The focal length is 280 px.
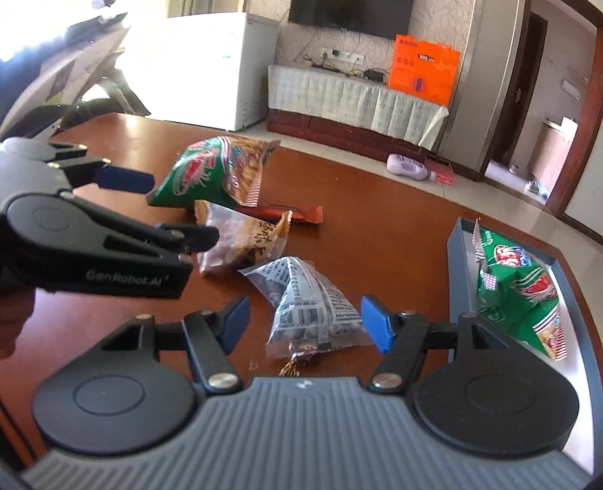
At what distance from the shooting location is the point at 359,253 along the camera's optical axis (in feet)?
0.94

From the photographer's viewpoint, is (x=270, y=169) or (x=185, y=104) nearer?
(x=270, y=169)

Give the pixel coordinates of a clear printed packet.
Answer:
(305, 302)

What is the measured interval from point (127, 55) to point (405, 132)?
6.961 feet

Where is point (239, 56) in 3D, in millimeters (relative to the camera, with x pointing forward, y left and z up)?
(1462, 428, 1101)

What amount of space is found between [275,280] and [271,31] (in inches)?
82.28

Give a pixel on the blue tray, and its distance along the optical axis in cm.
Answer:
[458, 271], 23.8 cm

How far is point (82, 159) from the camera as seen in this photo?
142mm

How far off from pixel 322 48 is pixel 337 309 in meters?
2.21

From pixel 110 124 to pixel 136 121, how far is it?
0.07m

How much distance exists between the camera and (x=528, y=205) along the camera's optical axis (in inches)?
71.23

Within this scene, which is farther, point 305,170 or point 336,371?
point 305,170

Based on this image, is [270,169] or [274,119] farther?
[274,119]

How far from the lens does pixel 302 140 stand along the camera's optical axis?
1893mm

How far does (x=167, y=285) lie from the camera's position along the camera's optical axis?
0.11 m

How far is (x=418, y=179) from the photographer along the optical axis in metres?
1.62

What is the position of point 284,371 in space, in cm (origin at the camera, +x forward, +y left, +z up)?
(16.8, 1.5, -9.2)

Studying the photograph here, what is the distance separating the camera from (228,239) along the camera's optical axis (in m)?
0.22

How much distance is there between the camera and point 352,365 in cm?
18.3
